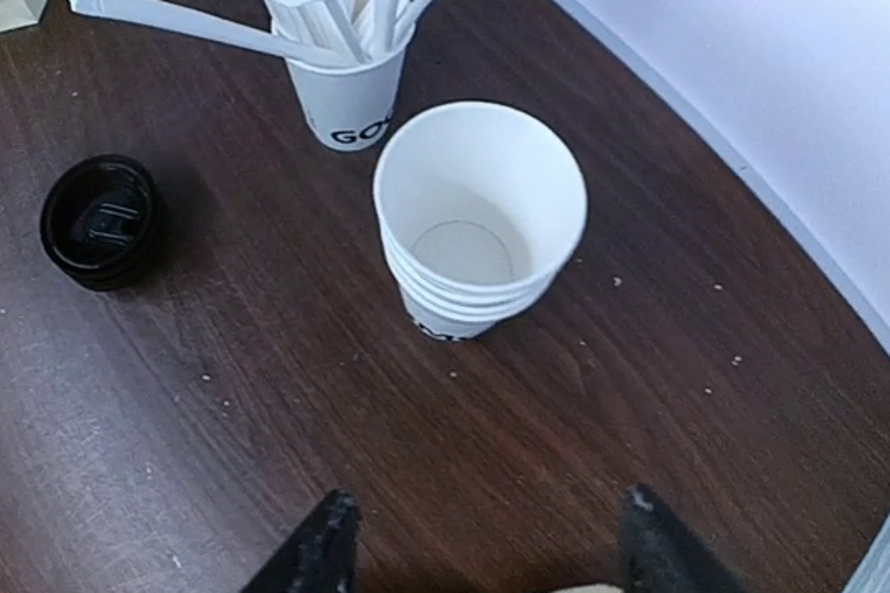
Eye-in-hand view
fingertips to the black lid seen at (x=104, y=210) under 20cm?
no
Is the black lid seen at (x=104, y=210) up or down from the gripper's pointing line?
down
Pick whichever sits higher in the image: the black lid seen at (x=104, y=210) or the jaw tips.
the black lid seen at (x=104, y=210)
